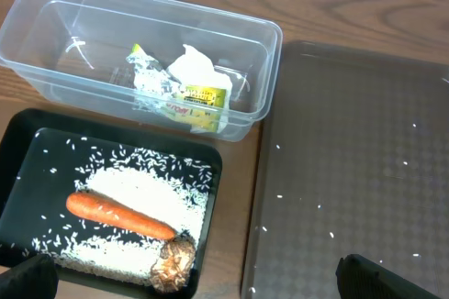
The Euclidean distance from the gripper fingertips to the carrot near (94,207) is 0.28 m.
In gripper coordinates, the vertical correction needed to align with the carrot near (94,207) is 0.13 m down.
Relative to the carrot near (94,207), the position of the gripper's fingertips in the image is lower.
